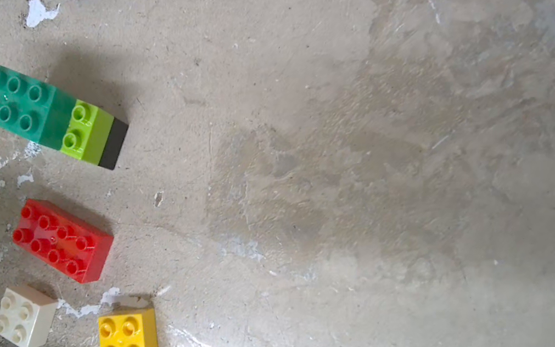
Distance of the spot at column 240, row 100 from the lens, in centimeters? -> Roughly 24.2 cm.
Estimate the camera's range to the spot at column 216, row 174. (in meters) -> Roughly 0.236 m.
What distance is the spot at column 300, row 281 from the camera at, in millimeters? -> Roughly 222 mm.
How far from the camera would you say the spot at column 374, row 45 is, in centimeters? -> Roughly 23.9 cm.
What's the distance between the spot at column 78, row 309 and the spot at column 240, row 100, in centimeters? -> Roughly 17.5 cm.
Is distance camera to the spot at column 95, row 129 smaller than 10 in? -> Yes.
